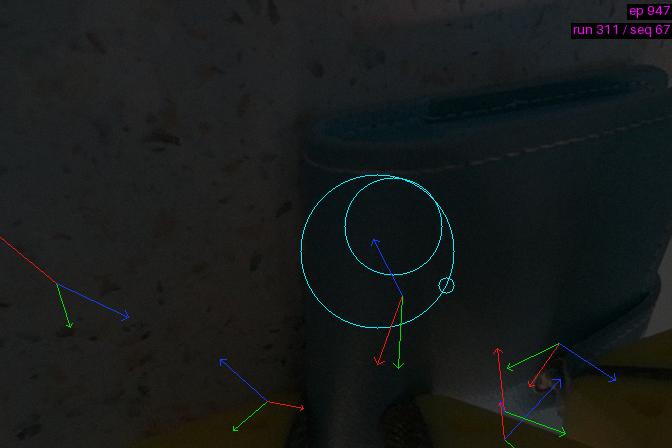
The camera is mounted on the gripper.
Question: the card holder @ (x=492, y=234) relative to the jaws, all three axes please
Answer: Right by 1.8 cm, up by 3.6 cm and forward by 0.0 cm

